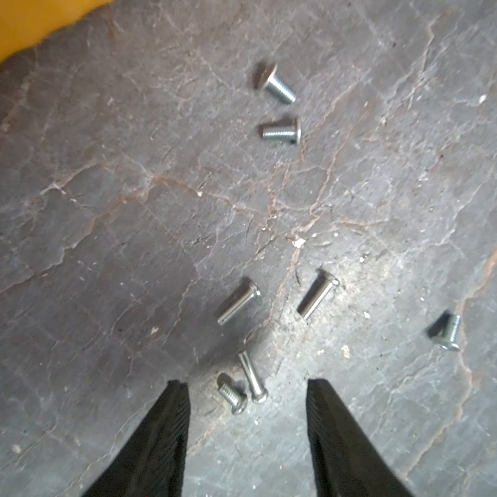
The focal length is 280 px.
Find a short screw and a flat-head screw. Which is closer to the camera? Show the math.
Short screw: at (445, 338), depth ≈ 13.7 cm
Flat-head screw: at (279, 131), depth ≈ 11.3 cm
Compare the depths: 11.3 < 13.7
Answer: flat-head screw
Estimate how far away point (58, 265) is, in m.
0.11
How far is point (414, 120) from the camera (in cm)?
12.7
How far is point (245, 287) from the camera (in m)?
0.12
